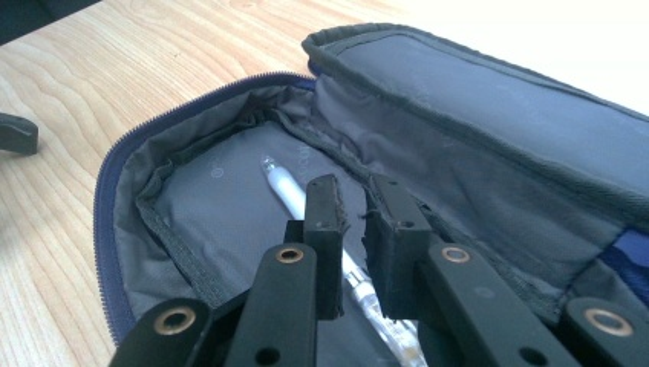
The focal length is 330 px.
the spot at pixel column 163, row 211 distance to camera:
17 cm
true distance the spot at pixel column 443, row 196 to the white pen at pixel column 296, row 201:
7 cm
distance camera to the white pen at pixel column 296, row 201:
16 cm
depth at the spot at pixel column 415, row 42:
22 cm
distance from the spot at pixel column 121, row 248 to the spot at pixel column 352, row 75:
13 cm
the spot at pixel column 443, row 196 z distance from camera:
16 cm
